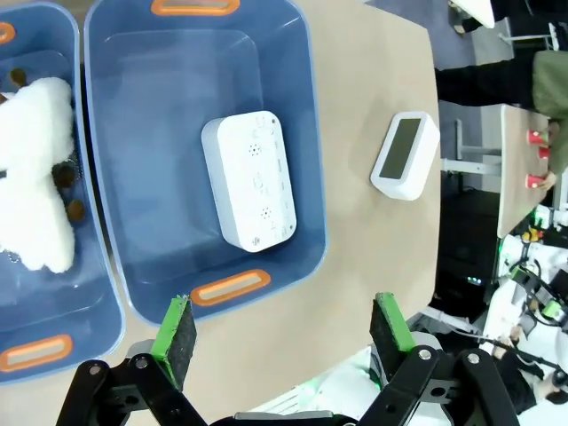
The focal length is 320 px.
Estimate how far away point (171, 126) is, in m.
0.306
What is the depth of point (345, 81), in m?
0.431
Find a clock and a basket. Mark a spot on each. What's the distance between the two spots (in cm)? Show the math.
Clock: at (253, 182), depth ≈ 31.1 cm
Basket: at (293, 106), depth ≈ 31.7 cm
Difference across the image ≈ 8.8 cm
Depth difference = 31.7 - 31.1 = 0.6 cm
Distance = √(difference across the image² + depth difference²) = √(8.8² + 0.6²) = 8.8 cm
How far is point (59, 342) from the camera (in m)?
0.223
